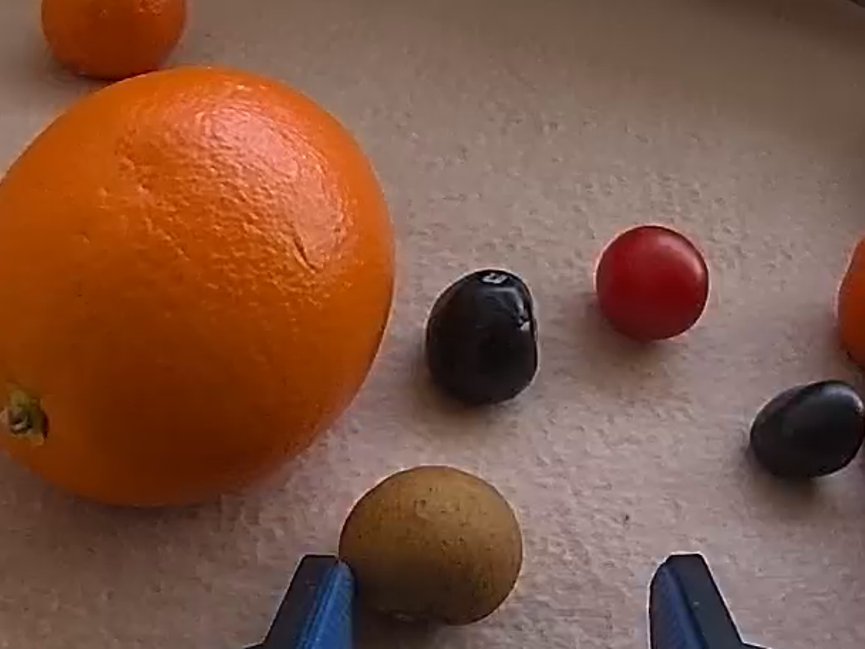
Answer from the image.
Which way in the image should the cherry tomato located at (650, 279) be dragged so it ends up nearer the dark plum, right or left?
Left
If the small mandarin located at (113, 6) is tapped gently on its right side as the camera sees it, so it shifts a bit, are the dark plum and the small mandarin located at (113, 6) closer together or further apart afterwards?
Further apart
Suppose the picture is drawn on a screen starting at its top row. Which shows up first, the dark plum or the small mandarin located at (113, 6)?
The small mandarin
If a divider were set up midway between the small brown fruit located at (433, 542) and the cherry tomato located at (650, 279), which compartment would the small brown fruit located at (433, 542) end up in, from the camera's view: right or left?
Left
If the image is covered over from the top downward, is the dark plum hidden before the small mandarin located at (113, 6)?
No
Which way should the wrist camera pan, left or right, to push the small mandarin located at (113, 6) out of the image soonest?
Right
